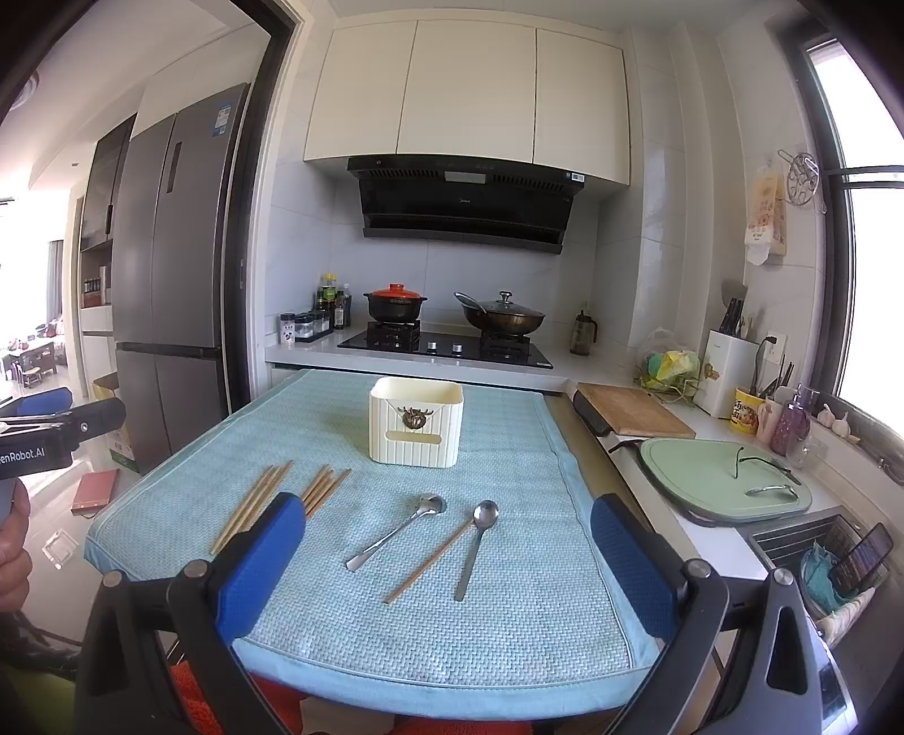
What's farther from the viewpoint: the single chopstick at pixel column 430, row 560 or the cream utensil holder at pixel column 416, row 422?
The cream utensil holder.
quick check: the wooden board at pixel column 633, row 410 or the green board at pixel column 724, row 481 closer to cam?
The green board.
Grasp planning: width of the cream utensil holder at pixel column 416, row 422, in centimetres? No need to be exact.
About 16 cm.
